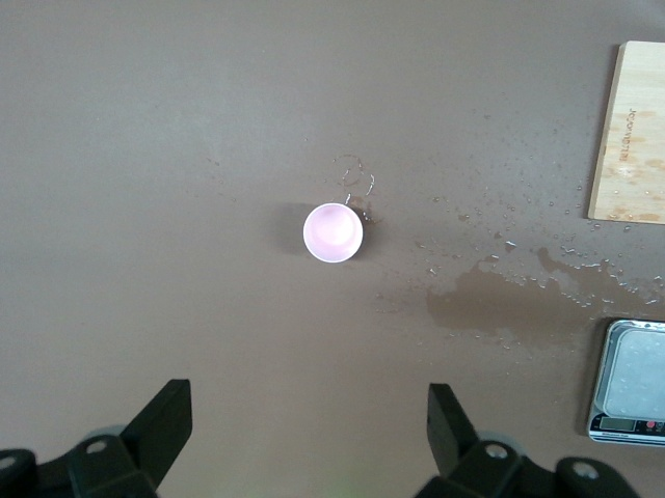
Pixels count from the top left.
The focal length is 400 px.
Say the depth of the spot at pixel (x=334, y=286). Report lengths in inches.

24.2 in.

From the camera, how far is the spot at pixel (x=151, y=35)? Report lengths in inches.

21.7 in.

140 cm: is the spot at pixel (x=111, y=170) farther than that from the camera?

No.

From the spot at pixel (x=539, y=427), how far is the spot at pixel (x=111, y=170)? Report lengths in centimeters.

77.8 cm.

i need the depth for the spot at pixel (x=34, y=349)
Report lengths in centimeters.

63.9 cm.

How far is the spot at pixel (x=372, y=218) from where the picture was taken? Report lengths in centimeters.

59.4 cm.

